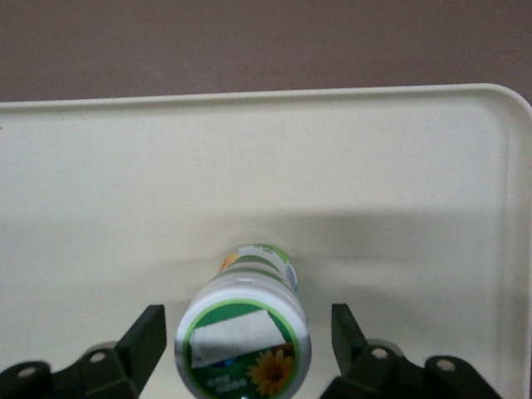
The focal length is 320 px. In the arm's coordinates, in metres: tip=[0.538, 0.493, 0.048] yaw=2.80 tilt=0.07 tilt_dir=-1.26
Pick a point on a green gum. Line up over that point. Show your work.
Green gum: at (247, 331)
Where the gripper would land: (249, 309)
Offset right in the picture: about 0.003 m
Offset up in the picture: about 0.005 m, ignoring height (the point only appears below the landing spot because of the viewpoint)
Picture right, in the arm's axes = (cos(yaw), sin(yaw)) = (cos(2.80), sin(2.80)) = (-0.942, 0.335)
Picture up, in the arm's axes = (-sin(yaw), cos(yaw)) = (-0.335, -0.942)
Move = offset right * picture right + offset up * picture up = 0.003 * (-0.942, 0.335) + 0.005 * (-0.335, -0.942) = (-0.005, -0.004) m
New position = tip + move = (0.538, 0.493) + (-0.005, -0.004) = (0.533, 0.489) m
Distance to move = sqrt((-0.005)^2 + (-0.004)^2) = 0.006 m
Lined up before the move (within 0.02 m)? 0.006 < 0.02, so yes
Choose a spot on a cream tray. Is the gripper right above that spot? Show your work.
Cream tray: at (373, 167)
Where the gripper would land: (249, 309)
Offset right in the picture: about 0.073 m
Offset up in the picture: about 0.069 m
Picture right, in the arm's axes = (cos(yaw), sin(yaw)) = (cos(2.80), sin(2.80)) = (-0.942, 0.335)
Picture up, in the arm's axes = (-sin(yaw), cos(yaw)) = (-0.335, -0.942)
Move = offset right * picture right + offset up * picture up = 0.073 * (-0.942, 0.335) + 0.069 * (-0.335, -0.942) = (-0.092, -0.041) m
New position = tip + move = (0.538, 0.493) + (-0.092, -0.041) = (0.446, 0.452) m
Distance to move = sqrt((-0.092)^2 + (-0.041)^2) = 0.101 m
Lined up (within 0.02 m)? 0.101 >= 0.02, so no
